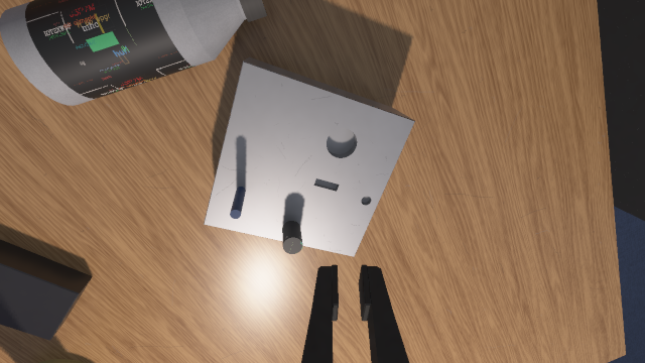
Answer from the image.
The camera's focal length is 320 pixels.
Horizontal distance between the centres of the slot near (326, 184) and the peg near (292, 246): 0.045 meters
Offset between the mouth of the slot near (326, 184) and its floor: 0.005 meters
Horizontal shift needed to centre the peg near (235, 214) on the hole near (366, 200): 0.095 meters
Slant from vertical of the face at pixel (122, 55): 64°
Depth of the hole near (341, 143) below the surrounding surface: 0.009 meters
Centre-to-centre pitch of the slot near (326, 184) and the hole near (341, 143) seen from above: 0.034 meters
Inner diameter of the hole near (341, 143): 0.022 meters
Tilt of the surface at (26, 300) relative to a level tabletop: 0°
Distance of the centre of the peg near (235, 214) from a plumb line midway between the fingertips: 0.057 meters
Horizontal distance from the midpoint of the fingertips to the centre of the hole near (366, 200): 0.050 meters
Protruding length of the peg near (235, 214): 0.035 meters
